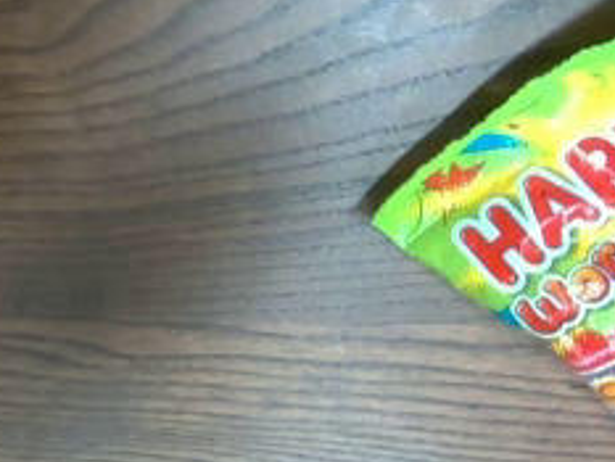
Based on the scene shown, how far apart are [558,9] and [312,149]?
0.090 metres

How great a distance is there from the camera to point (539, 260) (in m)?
0.293

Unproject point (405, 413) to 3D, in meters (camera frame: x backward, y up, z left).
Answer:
(-0.325, -0.066, -0.033)

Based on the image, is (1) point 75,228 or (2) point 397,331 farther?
(2) point 397,331

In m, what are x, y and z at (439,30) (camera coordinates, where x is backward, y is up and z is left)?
(-0.296, 0.066, -0.042)

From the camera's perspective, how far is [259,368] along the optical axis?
315 mm

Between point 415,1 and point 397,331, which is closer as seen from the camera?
point 415,1

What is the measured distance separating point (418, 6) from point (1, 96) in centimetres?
14.3

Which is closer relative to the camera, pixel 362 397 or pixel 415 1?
pixel 415 1

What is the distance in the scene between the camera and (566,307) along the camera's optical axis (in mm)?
296

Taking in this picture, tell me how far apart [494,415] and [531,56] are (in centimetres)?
12.7

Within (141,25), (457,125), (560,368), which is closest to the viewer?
(141,25)

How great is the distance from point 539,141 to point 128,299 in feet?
0.476

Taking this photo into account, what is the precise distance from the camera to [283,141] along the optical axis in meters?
0.298

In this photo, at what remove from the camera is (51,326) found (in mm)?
302

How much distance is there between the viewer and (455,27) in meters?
0.296

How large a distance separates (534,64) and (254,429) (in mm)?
159

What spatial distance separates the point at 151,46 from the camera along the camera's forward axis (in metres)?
0.285

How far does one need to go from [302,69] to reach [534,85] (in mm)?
72

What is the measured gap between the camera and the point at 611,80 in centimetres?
27.3

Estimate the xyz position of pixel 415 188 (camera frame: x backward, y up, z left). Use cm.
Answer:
(-29.4, 1.4, -3.4)

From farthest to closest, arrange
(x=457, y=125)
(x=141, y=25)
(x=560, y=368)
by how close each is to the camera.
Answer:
(x=560, y=368)
(x=457, y=125)
(x=141, y=25)

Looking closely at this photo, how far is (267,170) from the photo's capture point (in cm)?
29.9
